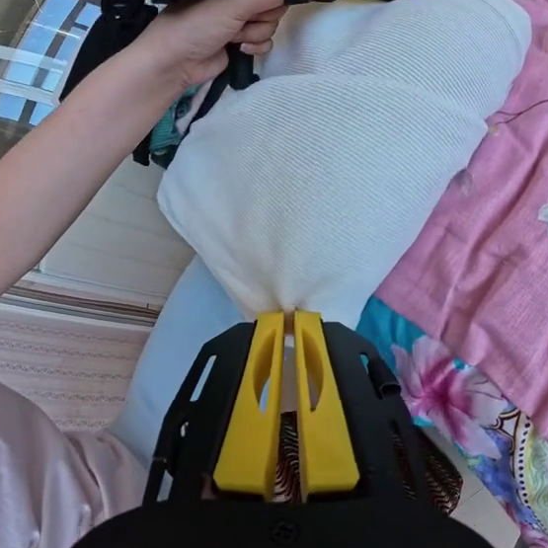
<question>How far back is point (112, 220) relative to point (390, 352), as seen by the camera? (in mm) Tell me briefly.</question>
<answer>Looks like 1339 mm.</answer>
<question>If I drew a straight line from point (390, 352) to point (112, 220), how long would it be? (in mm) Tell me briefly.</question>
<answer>Roughly 1870 mm in a straight line.</answer>
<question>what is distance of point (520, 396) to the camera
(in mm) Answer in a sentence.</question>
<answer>Its depth is about 153 mm.</answer>
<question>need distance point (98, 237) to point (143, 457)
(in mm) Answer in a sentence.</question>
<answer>That's roughly 1710 mm.</answer>
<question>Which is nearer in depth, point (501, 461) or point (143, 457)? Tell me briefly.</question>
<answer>Should be point (501, 461).</answer>
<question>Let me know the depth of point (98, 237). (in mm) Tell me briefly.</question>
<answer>Roughly 1656 mm.</answer>
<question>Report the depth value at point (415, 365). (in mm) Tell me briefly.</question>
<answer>Estimated at 264 mm.</answer>
